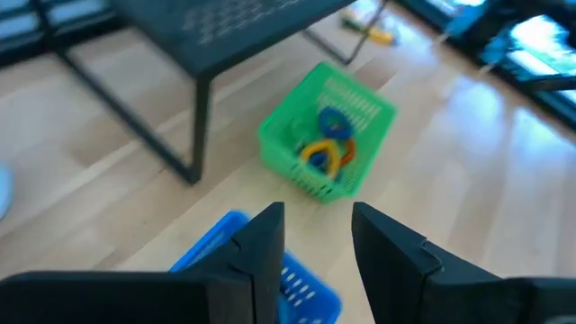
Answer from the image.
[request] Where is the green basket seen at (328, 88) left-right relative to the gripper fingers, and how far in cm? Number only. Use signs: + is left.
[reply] -3.8
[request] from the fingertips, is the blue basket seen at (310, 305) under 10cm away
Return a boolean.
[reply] False
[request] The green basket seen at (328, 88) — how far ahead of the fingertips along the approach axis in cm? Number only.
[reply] 29.1
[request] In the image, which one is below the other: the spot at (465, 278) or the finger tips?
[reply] The spot at (465, 278)
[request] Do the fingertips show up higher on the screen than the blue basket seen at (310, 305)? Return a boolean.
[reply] True
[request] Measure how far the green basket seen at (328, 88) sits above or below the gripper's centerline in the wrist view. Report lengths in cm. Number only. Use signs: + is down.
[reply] -1.9
